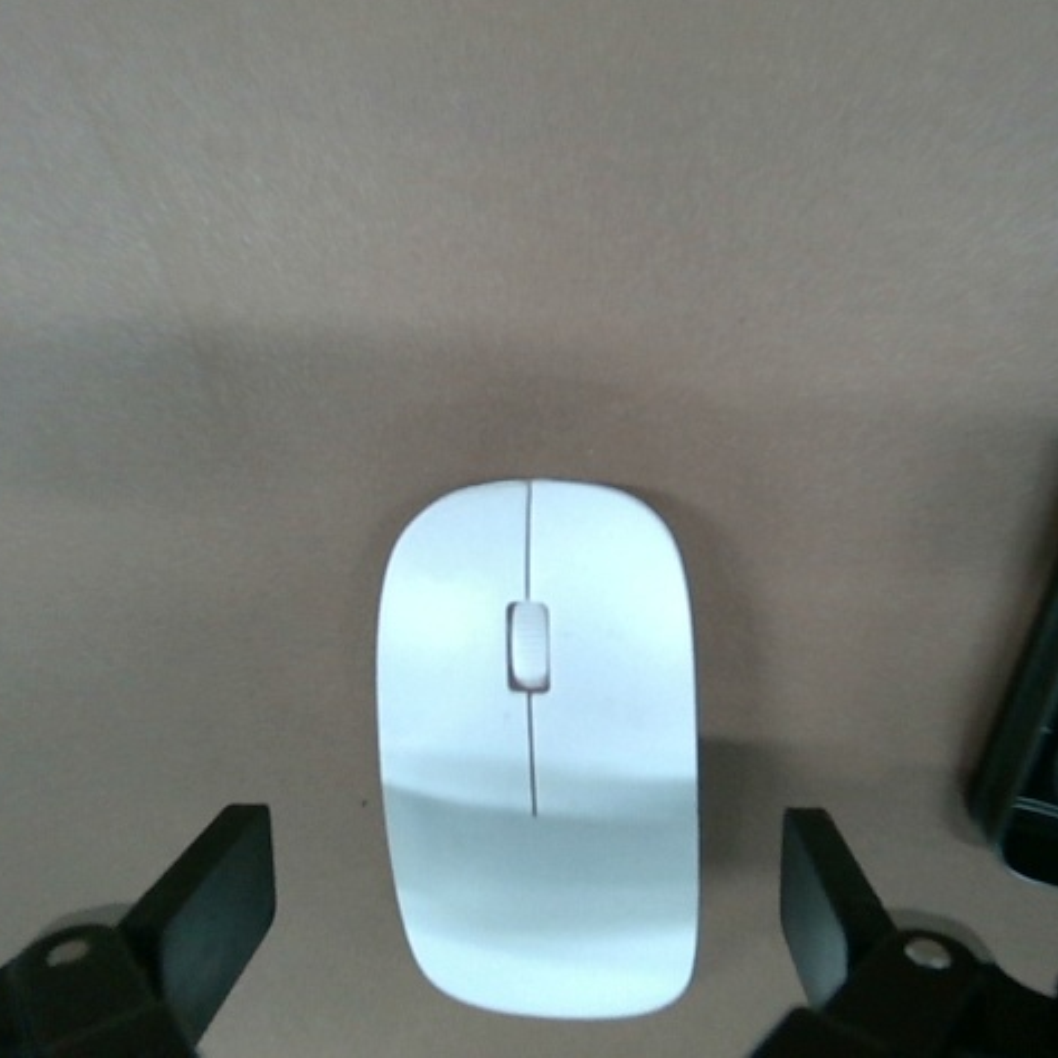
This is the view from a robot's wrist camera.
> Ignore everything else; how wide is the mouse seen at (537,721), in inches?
Around 2.1in, I'd say.
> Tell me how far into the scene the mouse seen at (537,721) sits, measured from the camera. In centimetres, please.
Looks like 14.5cm.
